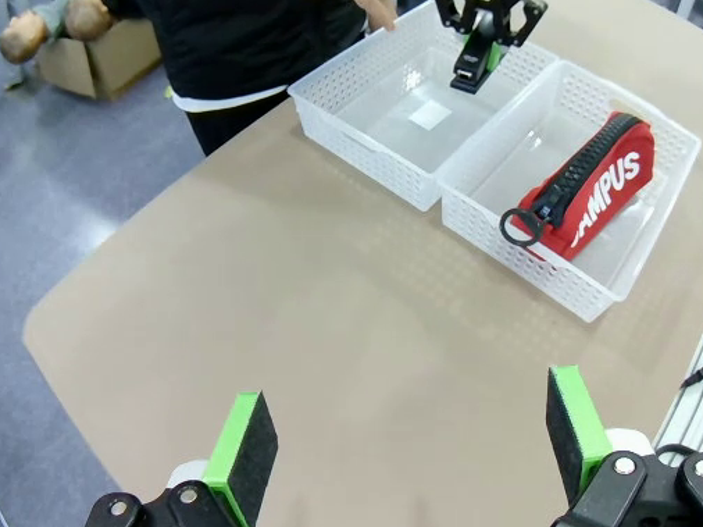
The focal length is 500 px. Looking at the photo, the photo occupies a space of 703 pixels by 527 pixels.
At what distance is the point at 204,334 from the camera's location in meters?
0.490

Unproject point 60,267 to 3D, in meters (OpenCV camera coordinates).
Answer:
(-1.083, 0.021, 1.664)

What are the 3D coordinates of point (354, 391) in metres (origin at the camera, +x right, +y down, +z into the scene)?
(0.003, 0.117, 0.453)

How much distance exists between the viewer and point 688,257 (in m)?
0.508

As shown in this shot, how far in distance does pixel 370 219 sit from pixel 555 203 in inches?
7.91

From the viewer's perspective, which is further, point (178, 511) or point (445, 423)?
point (445, 423)

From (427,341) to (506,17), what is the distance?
363mm

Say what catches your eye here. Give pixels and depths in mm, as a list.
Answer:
- tabletop (314,369): 467 mm

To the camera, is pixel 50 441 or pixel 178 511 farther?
pixel 50 441

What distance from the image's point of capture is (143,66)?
2.152m

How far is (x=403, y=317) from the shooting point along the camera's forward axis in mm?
490

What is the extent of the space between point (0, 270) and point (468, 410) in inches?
76.57

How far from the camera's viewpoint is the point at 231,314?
0.500 meters

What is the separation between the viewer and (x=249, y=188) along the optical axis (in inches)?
22.95

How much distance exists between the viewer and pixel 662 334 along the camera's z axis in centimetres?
46.1

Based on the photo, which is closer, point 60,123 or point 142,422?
point 142,422

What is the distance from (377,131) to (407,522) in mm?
451

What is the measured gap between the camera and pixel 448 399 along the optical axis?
0.445 m
